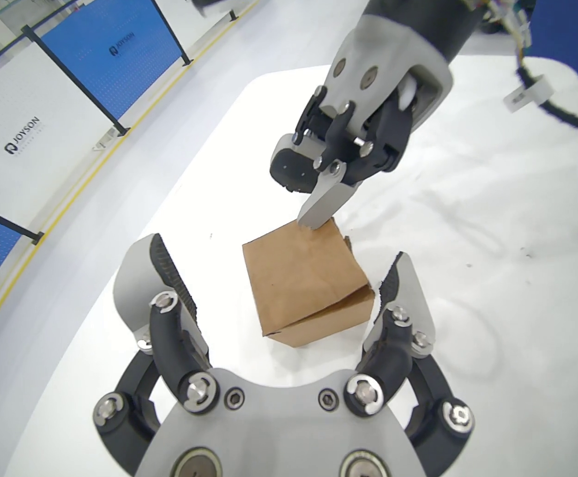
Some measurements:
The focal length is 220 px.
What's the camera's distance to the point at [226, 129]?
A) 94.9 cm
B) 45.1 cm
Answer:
B
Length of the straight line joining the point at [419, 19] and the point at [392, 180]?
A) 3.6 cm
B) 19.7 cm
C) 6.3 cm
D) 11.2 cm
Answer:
B
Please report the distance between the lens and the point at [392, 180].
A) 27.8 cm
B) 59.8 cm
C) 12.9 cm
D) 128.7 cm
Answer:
A
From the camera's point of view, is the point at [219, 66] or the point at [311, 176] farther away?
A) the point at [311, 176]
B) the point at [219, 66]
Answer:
B
